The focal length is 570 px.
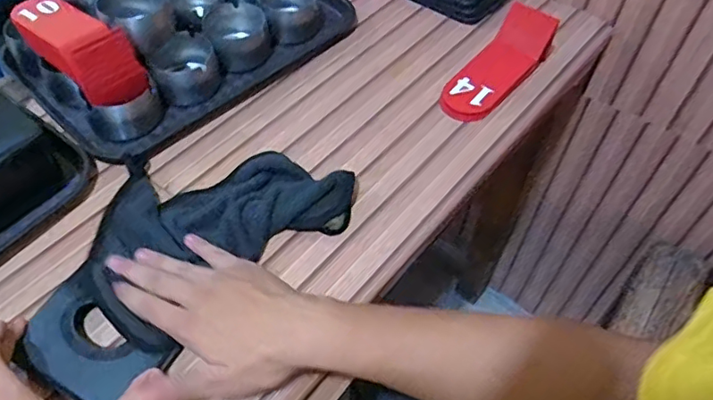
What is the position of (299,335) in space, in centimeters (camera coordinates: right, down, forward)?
(-4.3, 10.0, 42.3)

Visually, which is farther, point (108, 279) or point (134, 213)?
point (134, 213)

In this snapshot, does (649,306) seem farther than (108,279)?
Yes

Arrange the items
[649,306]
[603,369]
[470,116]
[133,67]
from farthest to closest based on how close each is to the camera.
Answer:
1. [649,306]
2. [470,116]
3. [133,67]
4. [603,369]

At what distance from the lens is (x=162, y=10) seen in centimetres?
64.5

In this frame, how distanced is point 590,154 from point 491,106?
1.322 ft

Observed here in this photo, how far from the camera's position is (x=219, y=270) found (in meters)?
0.481

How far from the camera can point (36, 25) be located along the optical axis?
1.960 ft

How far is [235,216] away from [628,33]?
58.6 cm

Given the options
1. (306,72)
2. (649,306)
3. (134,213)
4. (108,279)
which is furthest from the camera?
(649,306)

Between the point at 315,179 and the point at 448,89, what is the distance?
0.207 metres

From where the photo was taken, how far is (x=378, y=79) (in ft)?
2.314

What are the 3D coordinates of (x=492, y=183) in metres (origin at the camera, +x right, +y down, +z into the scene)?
(0.266, -0.034, 1.152)

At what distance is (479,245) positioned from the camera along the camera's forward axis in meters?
1.275

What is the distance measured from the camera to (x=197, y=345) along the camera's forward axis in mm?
433

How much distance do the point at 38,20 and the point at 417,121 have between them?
45.2cm

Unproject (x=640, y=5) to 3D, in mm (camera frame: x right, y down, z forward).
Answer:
(360, -249, 750)

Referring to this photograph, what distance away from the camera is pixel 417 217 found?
57.8 cm

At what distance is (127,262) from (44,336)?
0.088 metres

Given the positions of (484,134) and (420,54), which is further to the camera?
(420,54)

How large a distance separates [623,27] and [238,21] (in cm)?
50.9

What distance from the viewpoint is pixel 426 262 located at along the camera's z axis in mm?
1344

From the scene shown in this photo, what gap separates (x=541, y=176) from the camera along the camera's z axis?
1.085 metres
